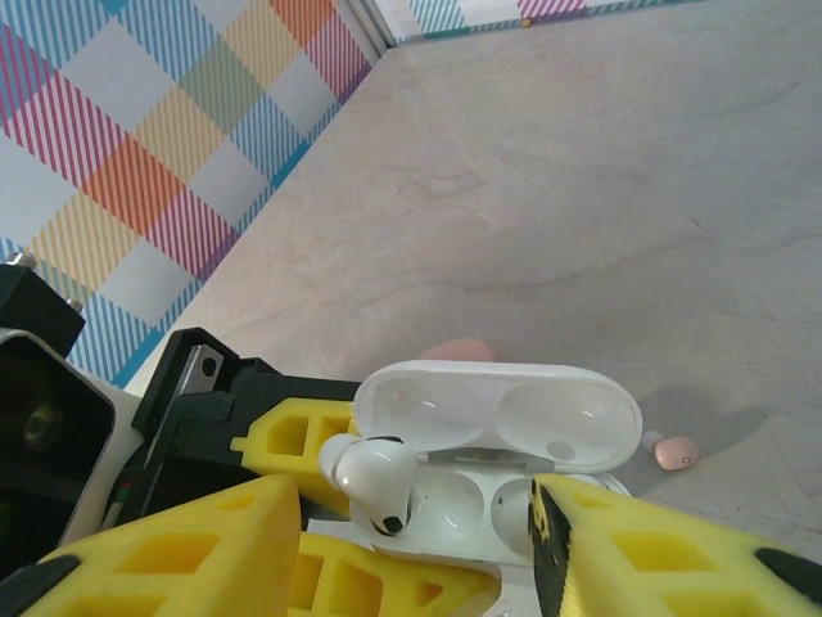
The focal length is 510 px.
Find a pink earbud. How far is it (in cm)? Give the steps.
Pixel: (674, 453)
Edges: (665, 469), (671, 438)
Size in pixels = √((671 - 665)² + (469 - 438)²) = 32 px
Real size ≈ 1.7 cm
Distance = focal length · real size / size in pixels = 510 · 1.7 / 32 = 27.1 cm
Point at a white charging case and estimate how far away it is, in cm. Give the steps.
Pixel: (567, 418)
Edges: (491, 562), (500, 364)
Size in pixels = √((500 - 491)² + (562 - 364)²) = 198 px
Real size ≈ 3.9 cm
Distance = focal length · real size / size in pixels = 510 · 3.9 / 198 = 10.0 cm
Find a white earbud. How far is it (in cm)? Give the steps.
Pixel: (373, 469)
Edges: (339, 434), (409, 504)
Size in pixels = √((409 - 339)² + (504 - 434)²) = 99 px
Real size ≈ 2.1 cm
Distance = focal length · real size / size in pixels = 510 · 2.1 / 99 = 10.8 cm
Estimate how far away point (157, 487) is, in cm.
12.8
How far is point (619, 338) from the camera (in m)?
0.329
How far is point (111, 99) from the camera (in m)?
0.574
